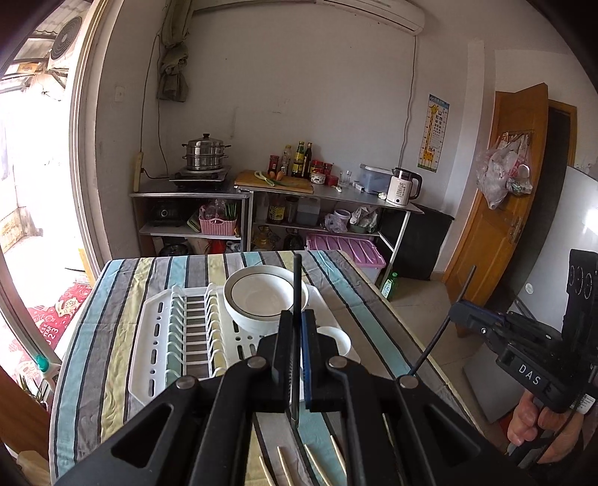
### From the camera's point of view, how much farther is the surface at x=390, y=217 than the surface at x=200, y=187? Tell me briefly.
The range offset of the surface at x=390, y=217 beyond the surface at x=200, y=187 is 0.50 meters.

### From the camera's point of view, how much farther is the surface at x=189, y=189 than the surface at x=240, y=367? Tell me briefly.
The range offset of the surface at x=189, y=189 beyond the surface at x=240, y=367 is 1.05 meters.

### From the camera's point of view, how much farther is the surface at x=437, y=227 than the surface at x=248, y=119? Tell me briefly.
The range offset of the surface at x=437, y=227 beyond the surface at x=248, y=119 is 0.36 meters.

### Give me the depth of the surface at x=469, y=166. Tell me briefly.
The surface at x=469, y=166 appears at a camera distance of 1.42 meters.

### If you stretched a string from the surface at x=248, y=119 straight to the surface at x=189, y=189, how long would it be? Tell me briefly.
The surface at x=248, y=119 and the surface at x=189, y=189 are 0.68 meters apart.

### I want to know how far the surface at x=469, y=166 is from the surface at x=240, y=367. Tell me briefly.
distance from the surface at x=469, y=166 to the surface at x=240, y=367 is roughly 2.18 meters

